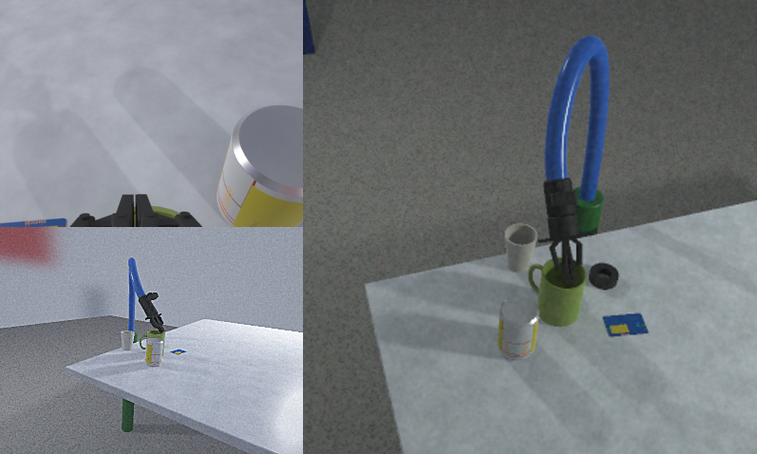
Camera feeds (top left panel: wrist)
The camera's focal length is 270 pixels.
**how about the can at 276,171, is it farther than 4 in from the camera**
Yes.

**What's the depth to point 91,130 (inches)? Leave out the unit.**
14

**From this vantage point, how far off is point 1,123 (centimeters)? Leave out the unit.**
37

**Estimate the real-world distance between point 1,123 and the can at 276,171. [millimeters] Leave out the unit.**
350

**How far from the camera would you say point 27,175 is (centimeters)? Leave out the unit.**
31

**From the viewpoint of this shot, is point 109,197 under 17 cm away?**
No.

